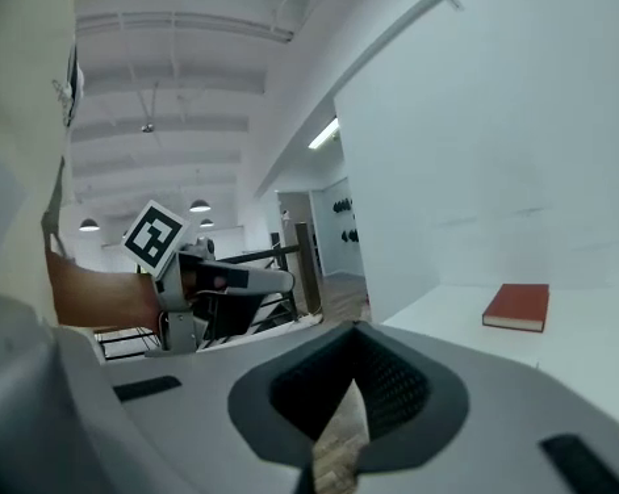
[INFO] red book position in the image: x=519, y=305
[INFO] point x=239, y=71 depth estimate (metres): 2.27
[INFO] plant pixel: not in the image
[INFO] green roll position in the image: not in view
